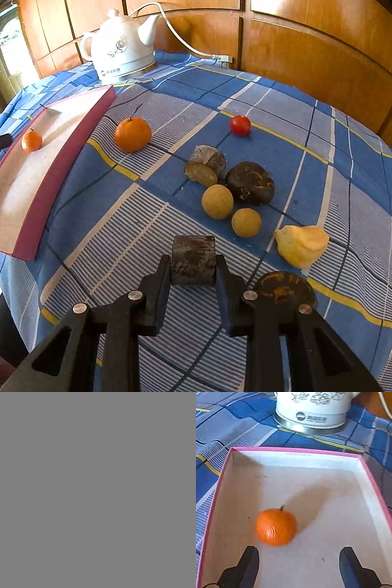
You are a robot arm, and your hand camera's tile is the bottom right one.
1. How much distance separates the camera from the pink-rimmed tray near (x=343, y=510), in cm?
23.6 cm
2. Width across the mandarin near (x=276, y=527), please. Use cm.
3.9 cm
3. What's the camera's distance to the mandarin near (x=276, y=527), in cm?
17.1 cm
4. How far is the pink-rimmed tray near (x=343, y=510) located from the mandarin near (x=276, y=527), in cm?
9.8 cm
